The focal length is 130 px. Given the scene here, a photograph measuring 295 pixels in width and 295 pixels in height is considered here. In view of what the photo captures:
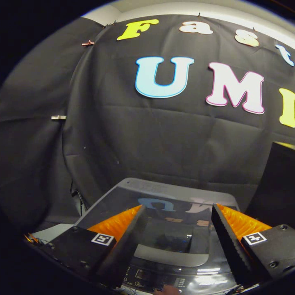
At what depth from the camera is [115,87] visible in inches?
9.31

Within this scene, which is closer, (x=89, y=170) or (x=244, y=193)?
(x=244, y=193)

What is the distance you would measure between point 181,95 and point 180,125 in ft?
0.20

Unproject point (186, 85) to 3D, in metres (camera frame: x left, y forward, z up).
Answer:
(-0.061, 0.206, 0.126)

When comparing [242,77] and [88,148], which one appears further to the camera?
[88,148]

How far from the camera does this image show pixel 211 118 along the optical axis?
0.672 ft

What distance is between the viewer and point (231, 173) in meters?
0.21

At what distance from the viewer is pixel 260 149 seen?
0.613ft

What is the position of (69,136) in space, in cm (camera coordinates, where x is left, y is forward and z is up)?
(17.9, 26.5, 2.9)

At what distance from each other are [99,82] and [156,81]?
0.402 feet

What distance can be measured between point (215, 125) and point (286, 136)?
165 mm

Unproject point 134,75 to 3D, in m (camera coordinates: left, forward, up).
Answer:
(0.036, 0.226, 0.159)

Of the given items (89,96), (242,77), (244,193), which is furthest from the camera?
(89,96)

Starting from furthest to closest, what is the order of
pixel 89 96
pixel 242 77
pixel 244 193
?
1. pixel 89 96
2. pixel 244 193
3. pixel 242 77

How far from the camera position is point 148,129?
235 mm

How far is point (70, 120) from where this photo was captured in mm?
259

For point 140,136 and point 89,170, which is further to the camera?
point 89,170

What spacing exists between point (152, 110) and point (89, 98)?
0.14 meters

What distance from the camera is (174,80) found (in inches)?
8.24

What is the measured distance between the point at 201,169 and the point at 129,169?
13.6cm

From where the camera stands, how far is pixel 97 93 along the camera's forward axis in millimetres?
246

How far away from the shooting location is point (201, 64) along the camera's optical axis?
0.19 metres

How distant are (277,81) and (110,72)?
360mm
